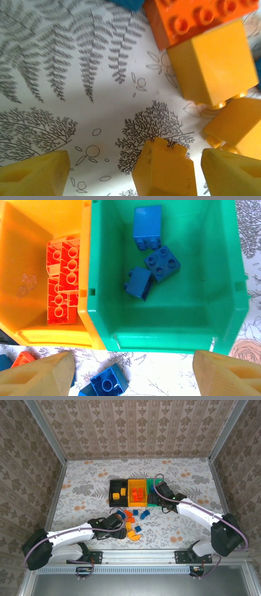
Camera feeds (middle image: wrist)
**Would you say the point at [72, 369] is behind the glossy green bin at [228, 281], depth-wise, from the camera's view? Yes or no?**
no

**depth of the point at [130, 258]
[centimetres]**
21.3 centimetres

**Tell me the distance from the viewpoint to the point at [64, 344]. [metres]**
0.187 metres

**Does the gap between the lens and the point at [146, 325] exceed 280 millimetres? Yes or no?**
no

